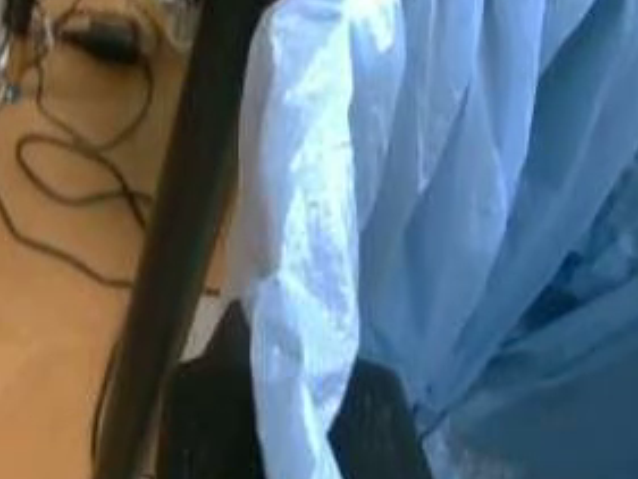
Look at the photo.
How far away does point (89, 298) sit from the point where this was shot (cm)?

101.0 cm

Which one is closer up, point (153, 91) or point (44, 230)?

Point (44, 230)

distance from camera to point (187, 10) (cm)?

135.3 cm

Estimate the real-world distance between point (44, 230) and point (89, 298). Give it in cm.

11.5 cm

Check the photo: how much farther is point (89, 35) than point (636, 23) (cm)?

113.0 cm

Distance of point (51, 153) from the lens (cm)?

113.9 cm

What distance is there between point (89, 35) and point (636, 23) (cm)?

125.2 cm

